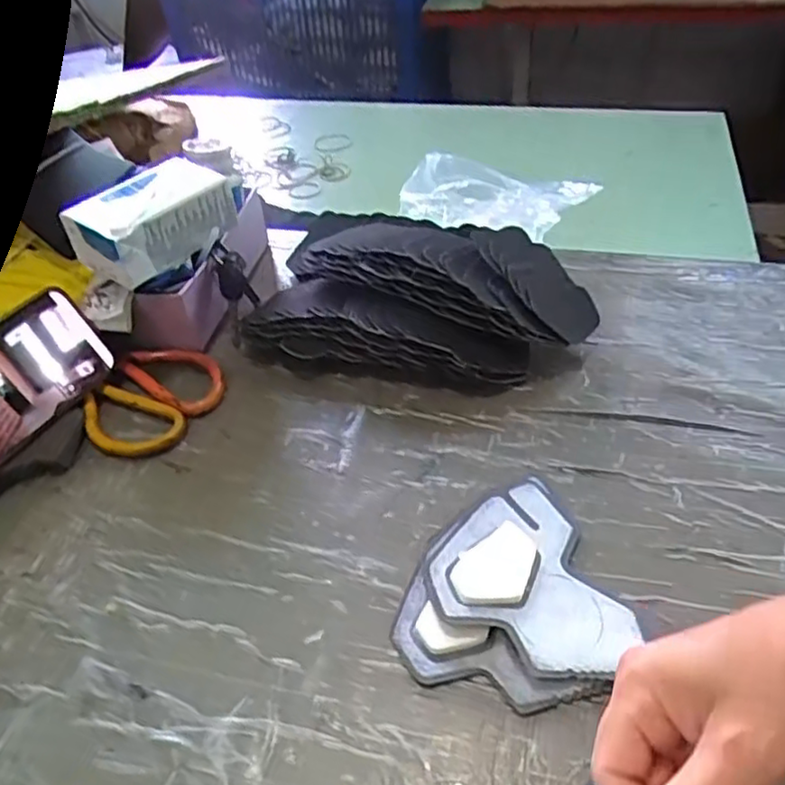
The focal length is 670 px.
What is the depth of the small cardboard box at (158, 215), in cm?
50.0
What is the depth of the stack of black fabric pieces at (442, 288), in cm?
53.2
